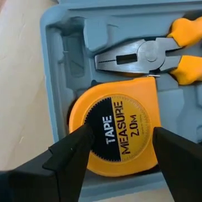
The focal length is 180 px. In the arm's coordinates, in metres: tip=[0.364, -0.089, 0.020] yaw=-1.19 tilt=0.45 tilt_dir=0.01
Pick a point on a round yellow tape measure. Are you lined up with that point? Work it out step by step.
Round yellow tape measure: pixel (115, 126)
Spot straight below the gripper: (124, 134)
Error right in the image ≈ -0.006 m
Error up in the image ≈ 0.006 m
Image right, in the arm's axes = (cos(yaw), sin(yaw)) = (cos(-1.19), sin(-1.19)) = (0.372, -0.928)
Image up, in the arm's axes = (-sin(yaw), cos(yaw)) = (0.928, 0.372)
Move = error right × image right + error up × image up = -0.006 × (0.372, -0.928) + 0.006 × (0.928, 0.372) = (0.003, 0.008) m
Goal = tip + move = (0.364, -0.089) + (0.003, 0.008) = (0.367, -0.081) m
Distance to move = √(0.003² + 0.008²) = 0.009 m
Lined up (within 0.02 m)? 0.009 < 0.02, so yes
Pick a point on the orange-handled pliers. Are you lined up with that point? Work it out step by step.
Orange-handled pliers: pixel (193, 68)
Spot straight below the gripper: (124, 134)
Error right in the image ≈ 0.047 m
Error up in the image ≈ 0.043 m
Image right, in the arm's axes = (cos(yaw), sin(yaw)) = (cos(-1.19), sin(-1.19)) = (0.372, -0.928)
Image up, in the arm's axes = (-sin(yaw), cos(yaw)) = (0.928, 0.372)
Move = error right × image right + error up × image up = 0.047 × (0.372, -0.928) + 0.043 × (0.928, 0.372) = (0.057, -0.028) m
Goal = tip + move = (0.364, -0.089) + (0.057, -0.028) = (0.421, -0.117) m
Distance to move = √(0.057² + (-0.028)²) = 0.064 m
Lined up (within 0.02 m)? 0.064 ≥ 0.02, so no
